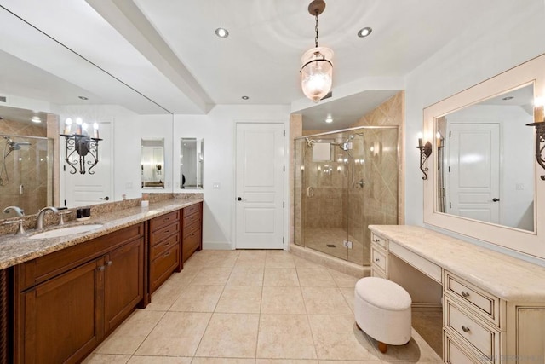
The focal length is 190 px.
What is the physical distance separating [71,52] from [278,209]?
120 inches

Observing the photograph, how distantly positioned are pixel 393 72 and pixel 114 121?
3.51m

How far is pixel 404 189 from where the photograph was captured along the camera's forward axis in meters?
2.48

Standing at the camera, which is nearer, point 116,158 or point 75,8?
point 75,8

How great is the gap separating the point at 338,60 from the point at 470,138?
1.48 meters

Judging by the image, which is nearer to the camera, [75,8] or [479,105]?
[75,8]

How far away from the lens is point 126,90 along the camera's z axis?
91.7 inches

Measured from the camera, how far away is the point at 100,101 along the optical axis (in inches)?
86.0

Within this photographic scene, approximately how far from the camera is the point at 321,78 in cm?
141

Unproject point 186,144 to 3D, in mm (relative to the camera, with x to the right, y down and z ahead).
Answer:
(-1571, -681, 3512)

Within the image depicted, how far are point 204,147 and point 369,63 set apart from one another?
2.79 meters

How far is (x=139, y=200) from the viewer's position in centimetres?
282

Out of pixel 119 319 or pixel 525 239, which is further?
pixel 119 319

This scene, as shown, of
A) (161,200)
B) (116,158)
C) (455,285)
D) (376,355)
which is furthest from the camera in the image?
(161,200)

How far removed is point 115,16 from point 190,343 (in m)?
2.52

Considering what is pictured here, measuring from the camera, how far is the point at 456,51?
179 cm

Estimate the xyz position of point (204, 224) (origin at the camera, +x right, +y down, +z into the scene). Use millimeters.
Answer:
(-1240, 780, 3539)

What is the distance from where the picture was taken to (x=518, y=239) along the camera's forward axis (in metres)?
1.32

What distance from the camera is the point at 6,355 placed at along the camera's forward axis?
3.04 ft

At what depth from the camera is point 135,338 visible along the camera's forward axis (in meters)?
1.58

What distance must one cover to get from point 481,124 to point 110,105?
12.4ft

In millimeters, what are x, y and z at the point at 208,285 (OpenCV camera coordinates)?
(-787, 1261, 2365)

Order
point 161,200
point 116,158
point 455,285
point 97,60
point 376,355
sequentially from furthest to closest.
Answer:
point 161,200
point 116,158
point 97,60
point 376,355
point 455,285
